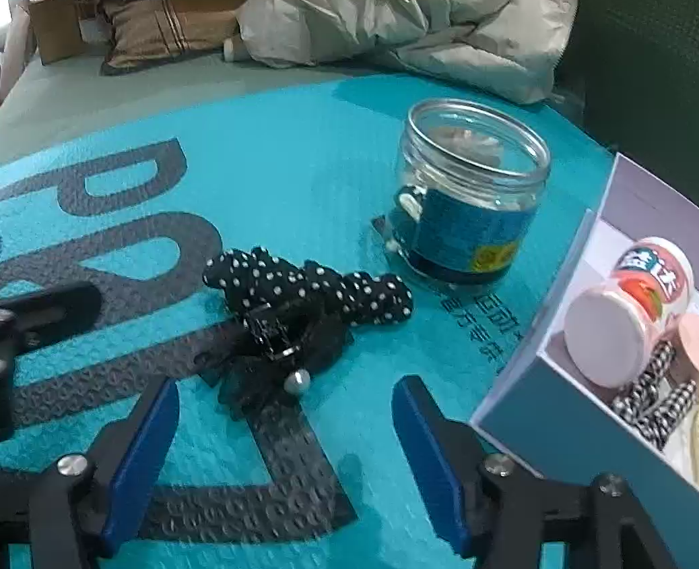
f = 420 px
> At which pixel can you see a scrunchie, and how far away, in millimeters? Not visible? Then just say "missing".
<307, 295>, 178mm
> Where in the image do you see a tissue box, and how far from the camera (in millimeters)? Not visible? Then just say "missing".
missing
